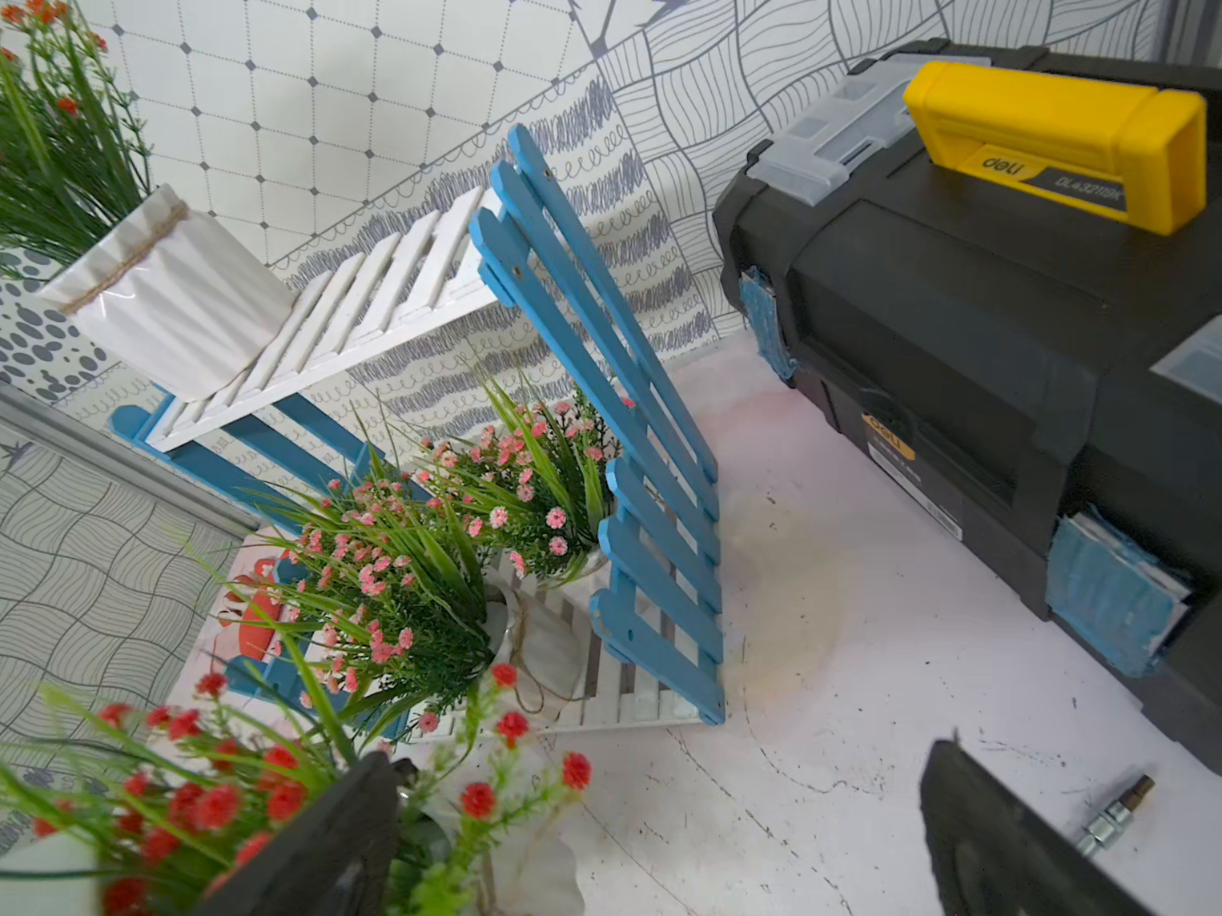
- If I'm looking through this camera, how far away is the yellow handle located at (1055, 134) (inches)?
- 8.5 inches
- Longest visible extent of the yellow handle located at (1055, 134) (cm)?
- 11.9 centimeters
